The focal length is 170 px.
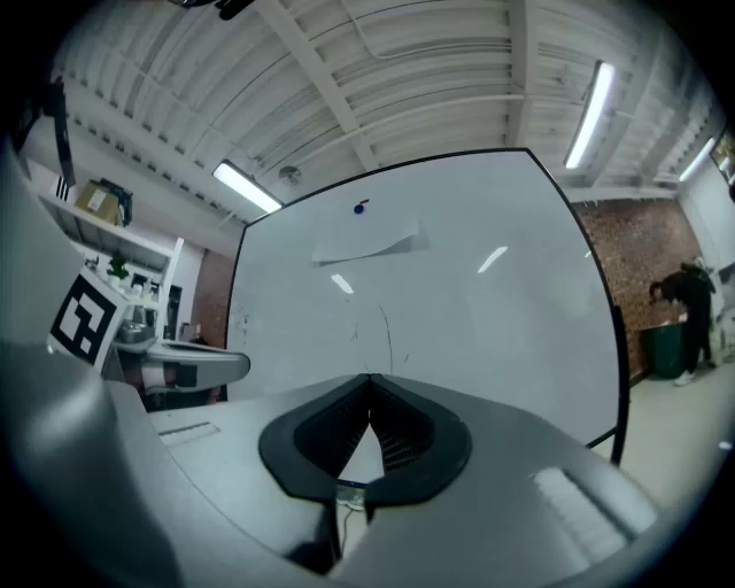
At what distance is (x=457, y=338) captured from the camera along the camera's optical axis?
0.311 meters

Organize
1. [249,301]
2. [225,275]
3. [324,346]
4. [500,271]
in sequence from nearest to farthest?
[500,271], [324,346], [249,301], [225,275]

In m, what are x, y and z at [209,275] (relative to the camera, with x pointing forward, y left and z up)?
(2.924, 3.388, 0.366)

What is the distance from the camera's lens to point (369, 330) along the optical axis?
0.371 m

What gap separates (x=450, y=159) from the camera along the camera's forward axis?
1.398ft

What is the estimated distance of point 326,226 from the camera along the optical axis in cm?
49.6

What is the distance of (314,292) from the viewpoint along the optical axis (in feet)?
1.453

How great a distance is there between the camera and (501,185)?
0.359 m

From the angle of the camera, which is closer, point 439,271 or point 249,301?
point 439,271

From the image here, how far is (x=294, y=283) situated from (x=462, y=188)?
0.533 meters

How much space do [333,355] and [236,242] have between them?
2585 millimetres

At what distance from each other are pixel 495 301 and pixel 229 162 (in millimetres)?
1816

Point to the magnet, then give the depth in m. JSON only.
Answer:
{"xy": [360, 209], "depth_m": 0.474}

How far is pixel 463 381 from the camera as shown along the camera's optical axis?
0.285 m

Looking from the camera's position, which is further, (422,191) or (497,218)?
(422,191)

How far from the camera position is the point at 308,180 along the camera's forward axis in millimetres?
1619

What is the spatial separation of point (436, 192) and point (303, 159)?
1.398 metres

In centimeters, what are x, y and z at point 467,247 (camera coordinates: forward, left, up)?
(35.1, -22.2, 10.0)
